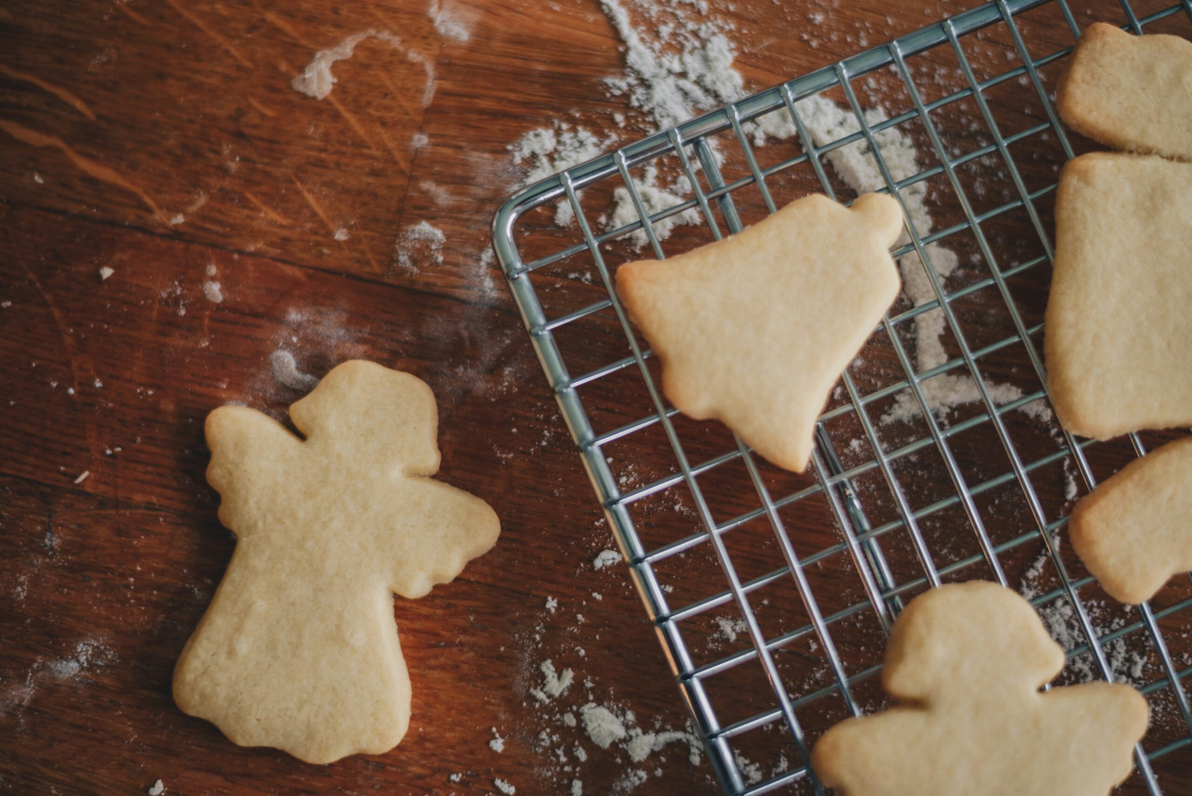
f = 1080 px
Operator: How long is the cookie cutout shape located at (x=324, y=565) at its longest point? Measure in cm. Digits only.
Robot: 7.6
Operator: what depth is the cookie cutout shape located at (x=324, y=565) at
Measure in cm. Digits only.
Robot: 20.7
